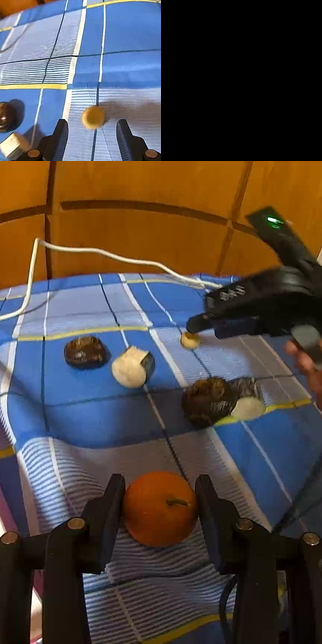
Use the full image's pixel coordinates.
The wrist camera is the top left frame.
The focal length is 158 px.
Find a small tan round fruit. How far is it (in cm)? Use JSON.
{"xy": [92, 116], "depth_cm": 15.1}
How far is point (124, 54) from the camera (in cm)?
19.5
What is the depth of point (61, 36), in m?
0.246
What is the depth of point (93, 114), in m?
0.152
